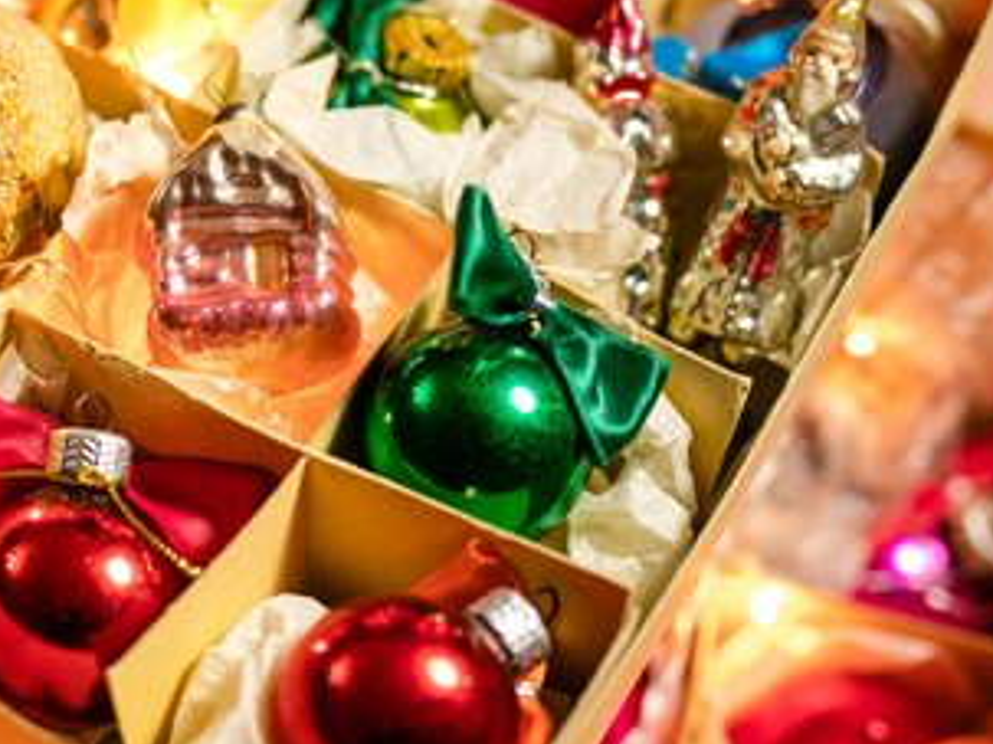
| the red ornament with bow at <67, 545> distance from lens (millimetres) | 719 |
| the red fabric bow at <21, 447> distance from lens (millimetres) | 746 |
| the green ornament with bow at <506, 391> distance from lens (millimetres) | 735 |
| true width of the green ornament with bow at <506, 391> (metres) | 0.078 |
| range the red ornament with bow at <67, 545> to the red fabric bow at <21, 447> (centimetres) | 3.6 |
